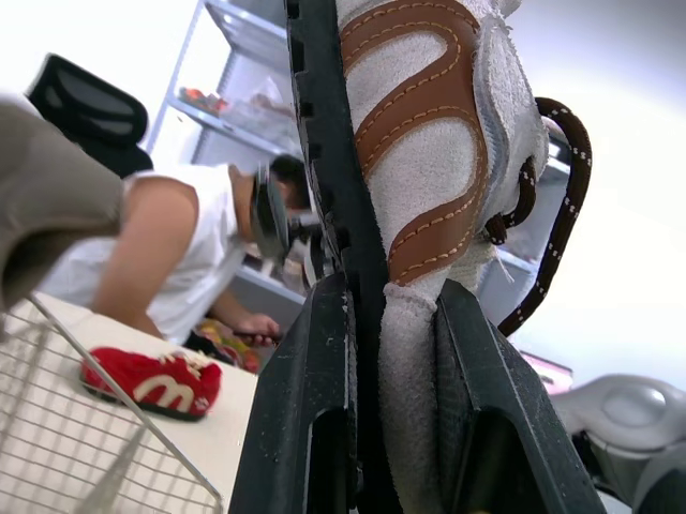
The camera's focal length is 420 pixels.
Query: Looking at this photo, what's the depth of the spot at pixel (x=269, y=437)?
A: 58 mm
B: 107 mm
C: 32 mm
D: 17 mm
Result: A
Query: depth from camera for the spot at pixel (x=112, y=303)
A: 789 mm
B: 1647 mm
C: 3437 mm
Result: A
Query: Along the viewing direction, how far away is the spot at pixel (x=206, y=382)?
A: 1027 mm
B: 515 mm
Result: B
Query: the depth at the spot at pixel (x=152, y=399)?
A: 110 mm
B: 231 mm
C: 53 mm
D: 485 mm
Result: D
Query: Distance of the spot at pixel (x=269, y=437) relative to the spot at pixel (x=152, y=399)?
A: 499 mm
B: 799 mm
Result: A
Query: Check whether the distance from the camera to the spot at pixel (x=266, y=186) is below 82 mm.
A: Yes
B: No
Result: B
